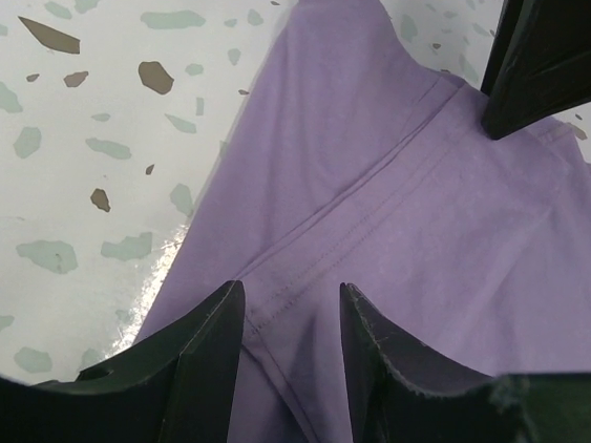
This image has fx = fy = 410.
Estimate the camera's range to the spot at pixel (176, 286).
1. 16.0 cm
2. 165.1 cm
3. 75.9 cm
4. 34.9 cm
1. 16.0 cm
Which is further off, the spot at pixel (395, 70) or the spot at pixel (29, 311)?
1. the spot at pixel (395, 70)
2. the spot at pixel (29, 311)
1. the spot at pixel (395, 70)
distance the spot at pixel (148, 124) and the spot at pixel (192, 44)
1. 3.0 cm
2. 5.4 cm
2. 5.4 cm
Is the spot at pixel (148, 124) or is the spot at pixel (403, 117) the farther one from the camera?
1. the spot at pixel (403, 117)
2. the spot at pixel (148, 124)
1. the spot at pixel (403, 117)
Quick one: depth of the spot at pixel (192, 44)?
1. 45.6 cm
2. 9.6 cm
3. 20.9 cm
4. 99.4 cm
3. 20.9 cm
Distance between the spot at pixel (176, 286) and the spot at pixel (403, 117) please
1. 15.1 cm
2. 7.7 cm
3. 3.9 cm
1. 15.1 cm
